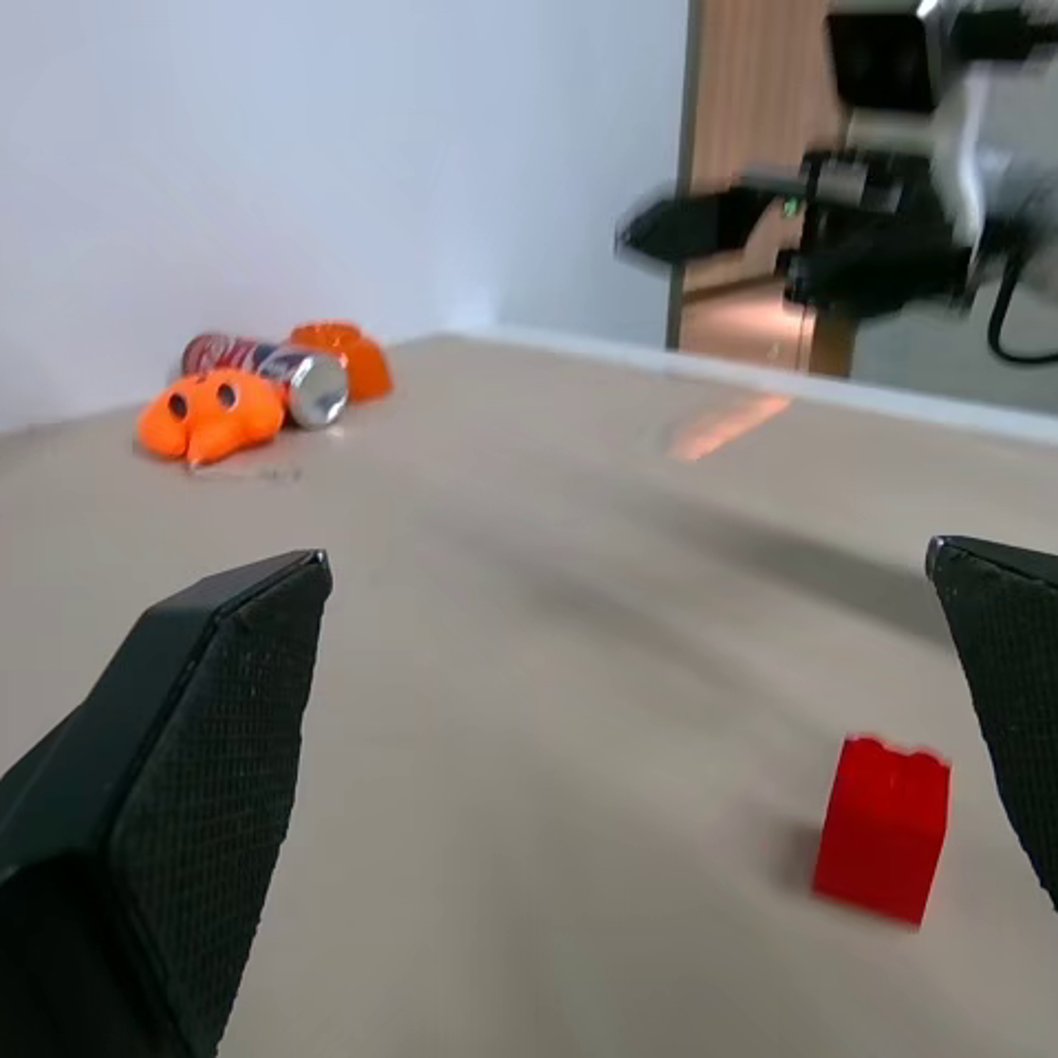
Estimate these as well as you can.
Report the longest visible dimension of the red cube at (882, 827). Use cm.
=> 4.6 centimeters.
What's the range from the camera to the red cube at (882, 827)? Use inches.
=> 9.1 inches.
